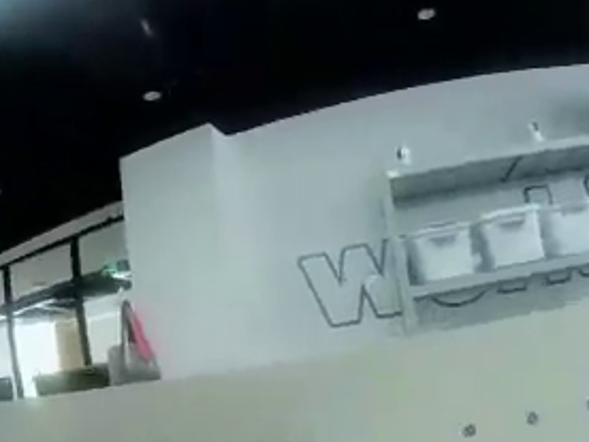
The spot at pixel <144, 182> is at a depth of 2.97 meters.
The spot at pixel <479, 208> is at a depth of 2.46 meters.
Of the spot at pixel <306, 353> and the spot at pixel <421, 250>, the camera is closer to the spot at pixel <421, 250>.
